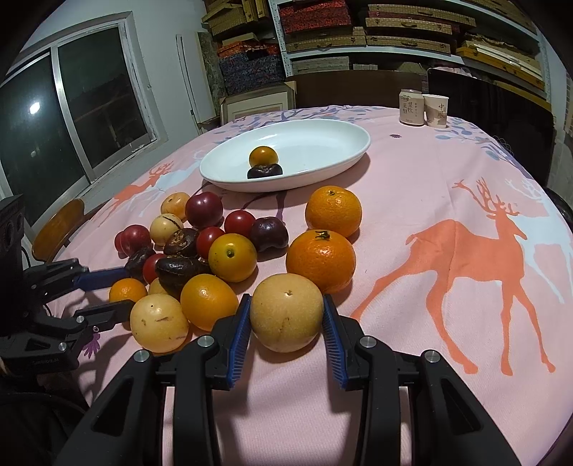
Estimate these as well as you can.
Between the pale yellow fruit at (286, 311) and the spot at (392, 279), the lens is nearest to the pale yellow fruit at (286, 311).
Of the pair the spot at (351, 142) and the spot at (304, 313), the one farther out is the spot at (351, 142).
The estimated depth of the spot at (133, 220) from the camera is 28.2 cm.
